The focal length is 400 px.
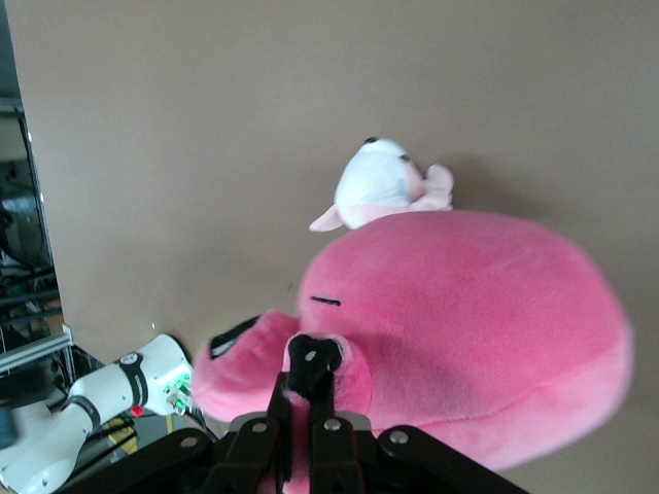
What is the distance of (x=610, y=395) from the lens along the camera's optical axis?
0.634 ft

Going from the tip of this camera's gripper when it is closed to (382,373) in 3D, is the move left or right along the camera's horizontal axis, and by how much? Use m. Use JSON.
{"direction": "right", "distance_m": 0.034}

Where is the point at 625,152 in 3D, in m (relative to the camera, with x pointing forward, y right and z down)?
(0.432, 0.321, -0.105)

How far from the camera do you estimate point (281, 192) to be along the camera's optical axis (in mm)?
721

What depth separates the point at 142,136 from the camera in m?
0.918

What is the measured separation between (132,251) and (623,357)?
1.101 metres

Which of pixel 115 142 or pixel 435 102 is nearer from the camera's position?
pixel 435 102

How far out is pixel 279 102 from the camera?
0.676 meters

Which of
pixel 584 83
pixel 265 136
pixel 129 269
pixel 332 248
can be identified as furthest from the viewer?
pixel 129 269

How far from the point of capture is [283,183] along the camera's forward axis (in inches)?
28.06

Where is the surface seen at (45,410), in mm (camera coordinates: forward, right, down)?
(783, -568, 321)

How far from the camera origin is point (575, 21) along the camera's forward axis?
429 mm

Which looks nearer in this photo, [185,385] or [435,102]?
[435,102]

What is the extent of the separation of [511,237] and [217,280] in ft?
2.434

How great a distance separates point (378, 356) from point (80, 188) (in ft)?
4.055

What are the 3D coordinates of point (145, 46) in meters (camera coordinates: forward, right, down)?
(0.840, -0.397, -0.430)

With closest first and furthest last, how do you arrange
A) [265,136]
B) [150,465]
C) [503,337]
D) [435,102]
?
[150,465] → [503,337] → [435,102] → [265,136]

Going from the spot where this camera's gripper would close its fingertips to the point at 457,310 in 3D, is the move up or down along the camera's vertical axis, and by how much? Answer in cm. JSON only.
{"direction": "up", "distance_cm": 2.8}

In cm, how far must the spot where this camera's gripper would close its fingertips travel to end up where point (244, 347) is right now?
4.1

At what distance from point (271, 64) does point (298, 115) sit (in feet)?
0.332

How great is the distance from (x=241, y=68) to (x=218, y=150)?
0.163m

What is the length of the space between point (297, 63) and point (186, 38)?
0.280 meters

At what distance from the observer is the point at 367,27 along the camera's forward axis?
0.561 metres

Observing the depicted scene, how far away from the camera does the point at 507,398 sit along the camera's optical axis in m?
0.182

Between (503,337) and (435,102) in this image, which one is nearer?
(503,337)

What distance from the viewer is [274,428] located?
116 millimetres

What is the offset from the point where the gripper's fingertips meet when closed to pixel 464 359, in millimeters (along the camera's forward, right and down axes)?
(26, 74, -7)
